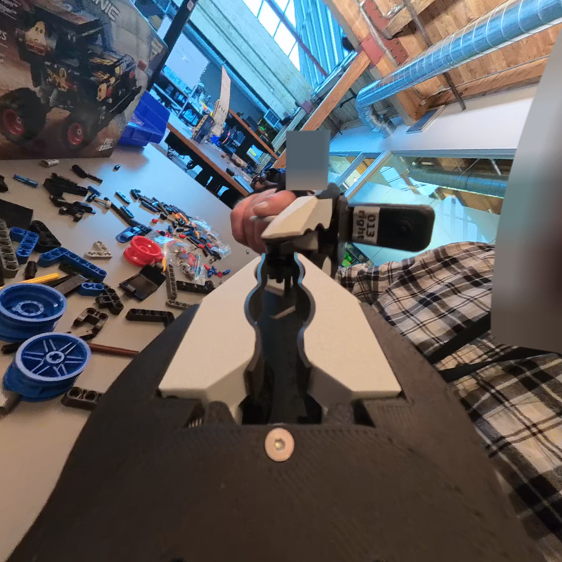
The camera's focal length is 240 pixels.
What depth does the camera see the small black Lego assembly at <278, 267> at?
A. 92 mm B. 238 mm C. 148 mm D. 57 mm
C
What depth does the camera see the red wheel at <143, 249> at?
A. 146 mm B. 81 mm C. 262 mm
C
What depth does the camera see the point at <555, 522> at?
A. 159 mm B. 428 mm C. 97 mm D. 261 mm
A
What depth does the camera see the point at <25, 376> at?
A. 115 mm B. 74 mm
A
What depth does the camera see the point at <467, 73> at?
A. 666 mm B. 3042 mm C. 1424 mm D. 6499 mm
B
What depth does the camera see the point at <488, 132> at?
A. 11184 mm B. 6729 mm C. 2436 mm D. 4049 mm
C
